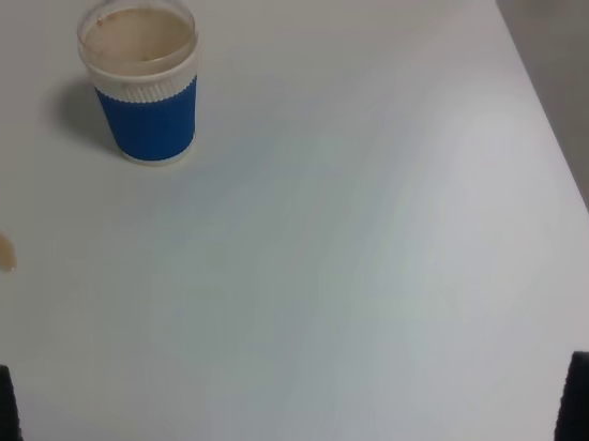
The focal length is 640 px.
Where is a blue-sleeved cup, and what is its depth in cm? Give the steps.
Location: (137, 43)
Opposite edges: (92, 82), (196, 82)
Size in pixels = 196 - 92 = 104 px
Physical size ~ 6.6 cm
Distance from the camera = focal length * physical size / size in pixels = 640 * 6.6 / 104 = 40.6 cm
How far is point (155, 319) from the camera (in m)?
0.382
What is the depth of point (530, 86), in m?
0.529
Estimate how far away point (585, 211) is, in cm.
44.6
